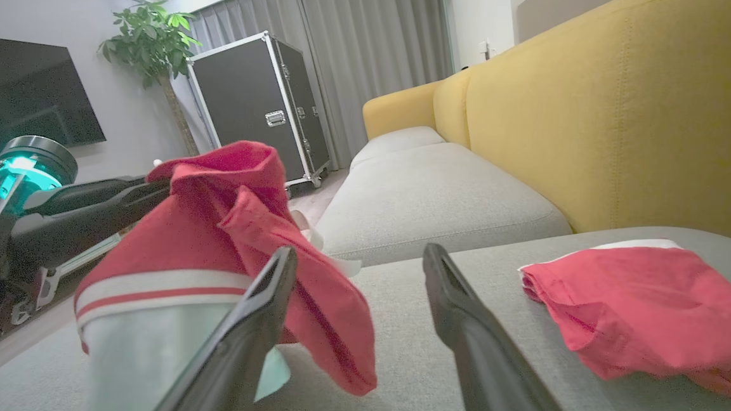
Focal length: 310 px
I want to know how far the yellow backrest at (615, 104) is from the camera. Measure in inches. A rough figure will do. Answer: 20 inches
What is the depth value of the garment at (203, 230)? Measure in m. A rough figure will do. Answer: 0.16 meters
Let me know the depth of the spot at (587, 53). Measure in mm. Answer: 541 millimeters
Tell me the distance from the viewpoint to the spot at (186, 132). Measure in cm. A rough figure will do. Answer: 314 centimeters
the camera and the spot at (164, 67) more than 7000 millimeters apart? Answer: no
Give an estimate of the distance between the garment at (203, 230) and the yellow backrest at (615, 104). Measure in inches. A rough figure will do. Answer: 24 inches
